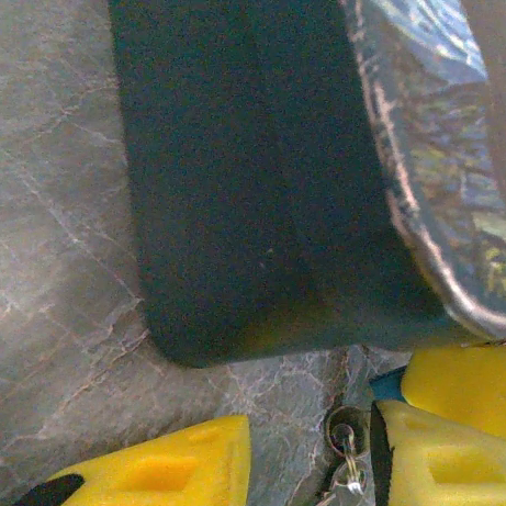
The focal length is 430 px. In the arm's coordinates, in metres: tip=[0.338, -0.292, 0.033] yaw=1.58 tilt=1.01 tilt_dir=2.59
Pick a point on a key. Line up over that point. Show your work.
Key: at (339, 498)
Spot straight below the gripper: (259, 423)
Gap right in the image ≈ 0.027 m
Gap up in the image ≈ -0.020 m
Image right, in the arm's axes = (cos(yaw), sin(yaw)) = (cos(1.58), sin(1.58)) = (-0.009, 1.000)
Image up, in the arm's axes = (-sin(yaw), cos(yaw)) = (-1.000, -0.009)
Move = gap right × image right + gap up × image up = 0.027 × (-0.009, 1.000) + (-0.020) × (-1.000, -0.009) = (0.020, 0.027) m
New position = tip + move = (0.338, -0.292) + (0.020, 0.027) = (0.358, -0.265) m
Distance to move = √(0.020² + 0.027²) = 0.034 m
Lined up before moving (within 0.02 m)? 0.034 ≥ 0.02, so no
